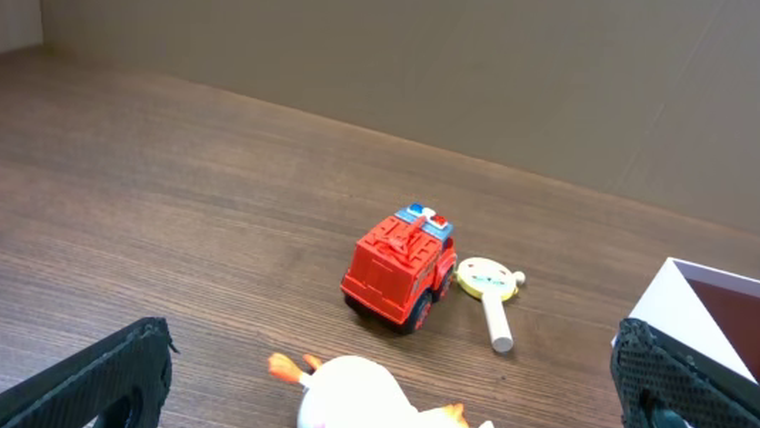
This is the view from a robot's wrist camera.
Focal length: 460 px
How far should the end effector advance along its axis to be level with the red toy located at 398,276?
It's 16.8 cm.
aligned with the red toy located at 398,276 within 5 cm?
No
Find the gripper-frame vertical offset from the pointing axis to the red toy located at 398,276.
It's 11.6 cm down.
